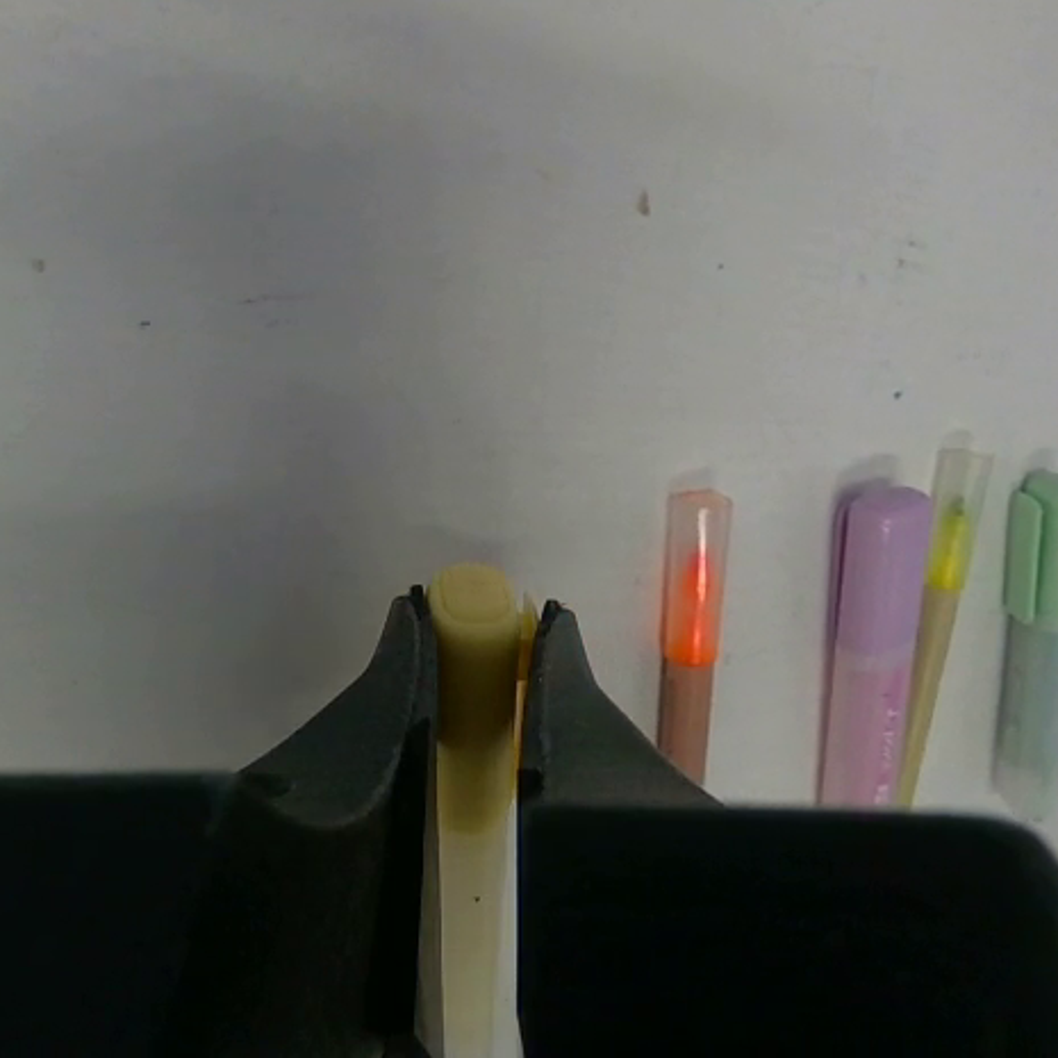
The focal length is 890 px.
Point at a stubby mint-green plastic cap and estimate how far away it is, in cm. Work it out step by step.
Location: (1054, 510)
Edge pixels: (1041, 622), (1057, 473)
Span in the image = sqrt((1057 - 1041)**2 + (622 - 473)**2) = 150 px
Real span ~ 4.6 cm
Distance from the camera = focal length * real span / span in the image = 890 * 4.6 / 150 = 27.3 cm
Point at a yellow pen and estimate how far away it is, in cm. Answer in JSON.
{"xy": [959, 490], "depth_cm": 24.8}
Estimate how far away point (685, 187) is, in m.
0.177
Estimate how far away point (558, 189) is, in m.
0.163
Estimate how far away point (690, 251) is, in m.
0.182
